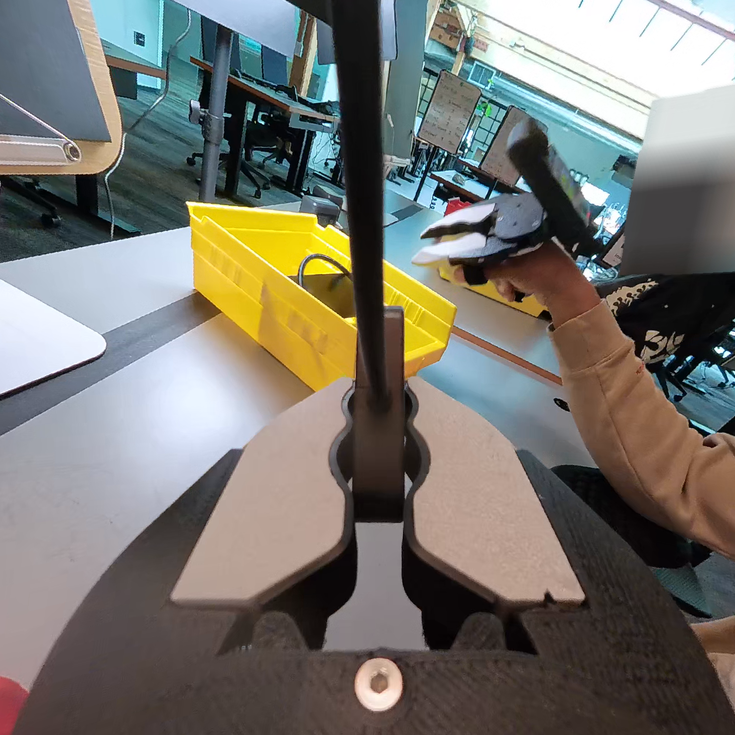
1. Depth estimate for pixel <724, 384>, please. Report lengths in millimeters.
4097 mm
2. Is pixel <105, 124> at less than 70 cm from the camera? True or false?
True
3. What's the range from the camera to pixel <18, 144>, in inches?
11.2 in
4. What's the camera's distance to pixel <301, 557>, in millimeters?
66 mm
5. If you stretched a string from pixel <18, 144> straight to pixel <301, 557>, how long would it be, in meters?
0.350 m
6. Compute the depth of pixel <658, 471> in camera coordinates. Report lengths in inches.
16.2 in
